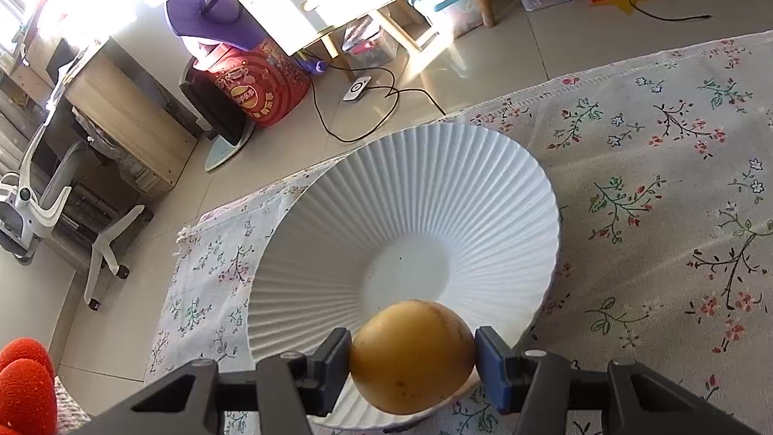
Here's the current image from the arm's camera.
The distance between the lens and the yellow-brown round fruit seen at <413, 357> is 5 in.
